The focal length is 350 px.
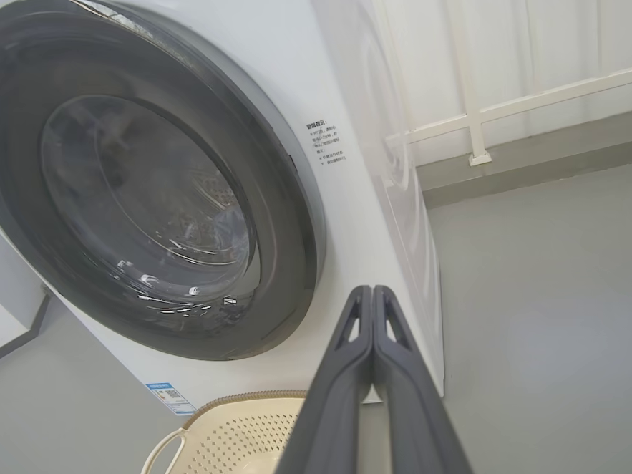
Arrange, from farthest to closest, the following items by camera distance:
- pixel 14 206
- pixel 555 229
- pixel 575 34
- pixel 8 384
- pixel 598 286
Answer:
pixel 8 384, pixel 575 34, pixel 555 229, pixel 598 286, pixel 14 206

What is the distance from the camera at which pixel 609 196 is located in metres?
0.883

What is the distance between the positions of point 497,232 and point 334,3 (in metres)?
0.775

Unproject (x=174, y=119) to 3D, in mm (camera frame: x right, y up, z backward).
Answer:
(-147, 122, -401)

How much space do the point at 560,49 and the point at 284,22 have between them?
3.801 feet

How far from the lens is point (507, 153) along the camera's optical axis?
119.8 centimetres

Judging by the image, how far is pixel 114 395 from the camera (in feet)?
3.261

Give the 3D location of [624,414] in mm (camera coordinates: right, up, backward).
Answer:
(445, -256, -429)

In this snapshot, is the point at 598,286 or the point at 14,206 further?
the point at 598,286

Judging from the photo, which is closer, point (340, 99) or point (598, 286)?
point (340, 99)

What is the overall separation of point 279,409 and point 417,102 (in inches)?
44.06

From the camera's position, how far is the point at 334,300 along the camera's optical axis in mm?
494

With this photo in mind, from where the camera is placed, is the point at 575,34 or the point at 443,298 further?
the point at 575,34

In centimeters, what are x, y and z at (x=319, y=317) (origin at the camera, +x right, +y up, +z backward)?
(0.4, -12.0, -52.0)

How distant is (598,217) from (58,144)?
1.109 m

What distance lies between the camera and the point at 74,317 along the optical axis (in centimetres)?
158.3

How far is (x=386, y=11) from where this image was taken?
3.787ft

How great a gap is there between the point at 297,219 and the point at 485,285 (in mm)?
593

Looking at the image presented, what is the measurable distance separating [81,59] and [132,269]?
12.55 inches

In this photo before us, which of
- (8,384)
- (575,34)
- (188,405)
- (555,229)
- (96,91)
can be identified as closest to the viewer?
(96,91)

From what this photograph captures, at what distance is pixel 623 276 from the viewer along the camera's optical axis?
0.636 m

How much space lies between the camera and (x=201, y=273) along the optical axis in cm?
62.5

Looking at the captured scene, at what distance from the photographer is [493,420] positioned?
1.656ft
